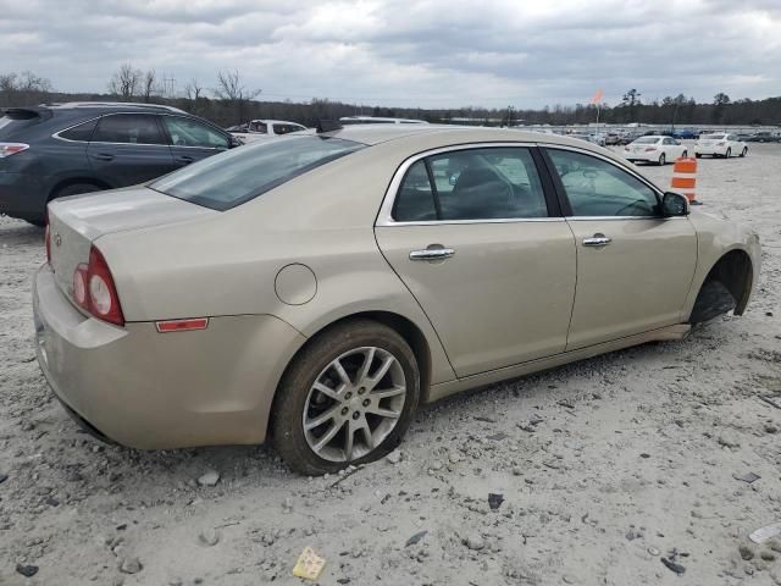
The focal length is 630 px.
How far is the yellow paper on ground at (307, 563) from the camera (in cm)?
237.1
